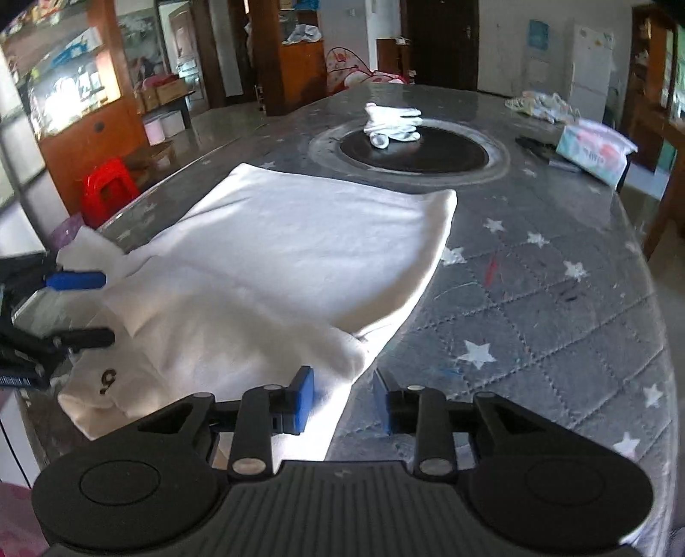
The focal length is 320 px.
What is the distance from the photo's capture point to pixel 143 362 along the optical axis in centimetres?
19.2

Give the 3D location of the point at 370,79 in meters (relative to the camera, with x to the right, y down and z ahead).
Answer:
(0.286, -2.143, 2.603)

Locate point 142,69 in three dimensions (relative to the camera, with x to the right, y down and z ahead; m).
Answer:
(-2.864, -3.264, 3.000)

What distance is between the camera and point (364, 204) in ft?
1.03

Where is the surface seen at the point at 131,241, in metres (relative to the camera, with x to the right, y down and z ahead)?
(-0.261, -0.069, 0.329)

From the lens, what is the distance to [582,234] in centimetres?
27.4

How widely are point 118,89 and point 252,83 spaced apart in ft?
8.73

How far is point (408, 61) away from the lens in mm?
3194

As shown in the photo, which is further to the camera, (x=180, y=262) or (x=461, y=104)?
(x=461, y=104)

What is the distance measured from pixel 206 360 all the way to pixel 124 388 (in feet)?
0.21

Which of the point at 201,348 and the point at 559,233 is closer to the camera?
the point at 201,348

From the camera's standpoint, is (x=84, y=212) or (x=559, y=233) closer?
(x=559, y=233)

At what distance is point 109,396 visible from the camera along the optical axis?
0.17 m

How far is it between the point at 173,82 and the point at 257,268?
4.16m

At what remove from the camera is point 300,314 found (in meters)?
0.22

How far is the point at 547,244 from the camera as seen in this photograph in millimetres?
264

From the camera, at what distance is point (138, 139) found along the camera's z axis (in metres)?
1.66

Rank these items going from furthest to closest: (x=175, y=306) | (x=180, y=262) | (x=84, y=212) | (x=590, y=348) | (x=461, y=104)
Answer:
(x=84, y=212), (x=461, y=104), (x=180, y=262), (x=175, y=306), (x=590, y=348)

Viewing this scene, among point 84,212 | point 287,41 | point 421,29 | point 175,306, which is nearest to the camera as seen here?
point 175,306

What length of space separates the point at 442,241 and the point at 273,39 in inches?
133.45

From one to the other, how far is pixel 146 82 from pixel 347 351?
4.35 metres

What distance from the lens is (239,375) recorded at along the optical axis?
0.19 meters

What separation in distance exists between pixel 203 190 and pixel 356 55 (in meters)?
3.61
